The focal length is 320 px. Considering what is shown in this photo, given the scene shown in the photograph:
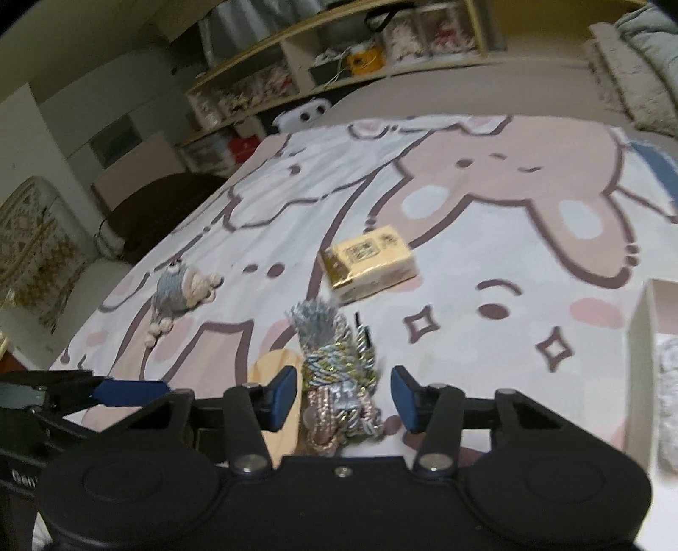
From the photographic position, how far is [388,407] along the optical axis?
19.4 cm

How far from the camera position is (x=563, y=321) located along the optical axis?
0.187 meters

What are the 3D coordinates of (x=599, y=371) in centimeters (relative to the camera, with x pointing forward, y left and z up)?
(15.2, -16.4, -5.0)

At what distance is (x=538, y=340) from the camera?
18.6cm

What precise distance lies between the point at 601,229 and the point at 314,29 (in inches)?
54.11

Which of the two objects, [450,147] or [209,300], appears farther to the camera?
[450,147]

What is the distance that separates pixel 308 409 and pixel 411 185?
0.284 metres

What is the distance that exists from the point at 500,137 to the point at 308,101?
0.883 metres

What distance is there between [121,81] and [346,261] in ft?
8.327

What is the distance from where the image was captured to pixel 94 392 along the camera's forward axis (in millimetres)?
144

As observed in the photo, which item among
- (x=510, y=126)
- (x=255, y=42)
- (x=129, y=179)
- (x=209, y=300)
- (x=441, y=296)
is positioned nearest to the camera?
(x=441, y=296)

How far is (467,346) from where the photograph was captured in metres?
0.205

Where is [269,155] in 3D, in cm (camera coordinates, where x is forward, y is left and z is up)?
(59.1, 15.9, 28.5)

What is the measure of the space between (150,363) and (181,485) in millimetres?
297

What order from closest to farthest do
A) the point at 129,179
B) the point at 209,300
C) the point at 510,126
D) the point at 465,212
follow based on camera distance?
the point at 465,212
the point at 209,300
the point at 510,126
the point at 129,179

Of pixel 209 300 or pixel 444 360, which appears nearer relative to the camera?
pixel 444 360

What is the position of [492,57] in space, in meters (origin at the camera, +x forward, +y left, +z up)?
(0.712, -0.462, 0.755)

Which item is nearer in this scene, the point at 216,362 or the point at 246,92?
the point at 216,362

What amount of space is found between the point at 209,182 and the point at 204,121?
608 mm

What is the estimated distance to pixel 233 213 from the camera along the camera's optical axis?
454 mm

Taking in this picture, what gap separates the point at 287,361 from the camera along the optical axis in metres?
0.217

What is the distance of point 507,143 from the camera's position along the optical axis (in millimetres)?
363

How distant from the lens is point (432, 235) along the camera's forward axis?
289 millimetres
